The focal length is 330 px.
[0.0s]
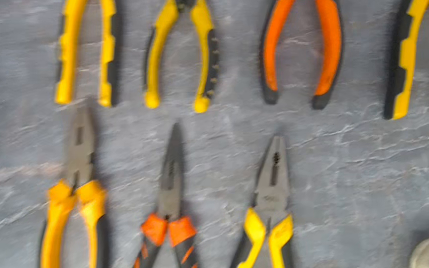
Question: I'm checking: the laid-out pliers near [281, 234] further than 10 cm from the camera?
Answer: Yes

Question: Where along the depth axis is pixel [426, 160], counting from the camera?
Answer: Looking through the camera, pixel [426, 160] is about 26.0 cm away.

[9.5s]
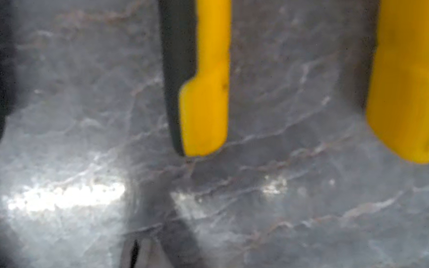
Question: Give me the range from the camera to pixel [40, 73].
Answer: From the viewpoint of this photo, pixel [40, 73] is 7.1 cm away.

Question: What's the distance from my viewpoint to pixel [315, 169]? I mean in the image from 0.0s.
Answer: The camera is separated from pixel [315, 169] by 26.3 cm.

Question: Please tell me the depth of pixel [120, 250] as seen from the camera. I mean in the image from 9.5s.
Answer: Pixel [120, 250] has a depth from the camera of 9.5 cm.

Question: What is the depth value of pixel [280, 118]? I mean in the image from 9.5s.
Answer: Pixel [280, 118] has a depth from the camera of 7.9 cm.

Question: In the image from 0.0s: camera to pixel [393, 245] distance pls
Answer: From the lens, pixel [393, 245] is about 25.6 cm away.

